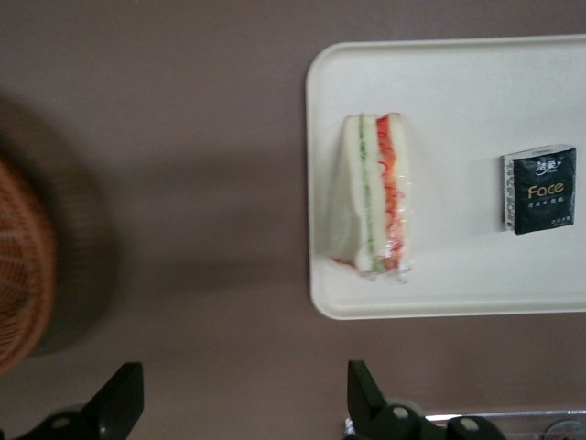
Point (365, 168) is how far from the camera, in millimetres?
Looks like 300 millimetres.
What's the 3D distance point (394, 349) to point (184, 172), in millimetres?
That's roughly 299 millimetres.
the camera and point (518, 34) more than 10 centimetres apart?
yes
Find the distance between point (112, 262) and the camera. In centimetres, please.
Maybe 37.0 centimetres.
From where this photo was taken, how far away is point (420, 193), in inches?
Somewhere near 13.7 inches.
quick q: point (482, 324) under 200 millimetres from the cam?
no
